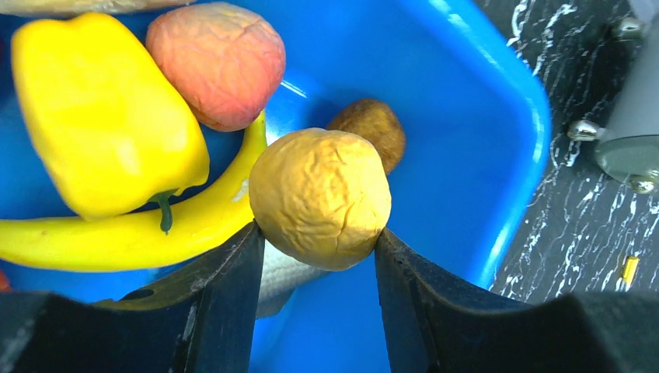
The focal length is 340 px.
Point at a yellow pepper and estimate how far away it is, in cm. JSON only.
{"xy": [113, 126], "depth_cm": 13.2}
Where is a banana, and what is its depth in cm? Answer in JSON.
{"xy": [122, 242], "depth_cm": 17.3}
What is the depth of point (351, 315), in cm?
21.9
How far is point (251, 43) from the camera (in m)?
0.154
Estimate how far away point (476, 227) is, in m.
0.177
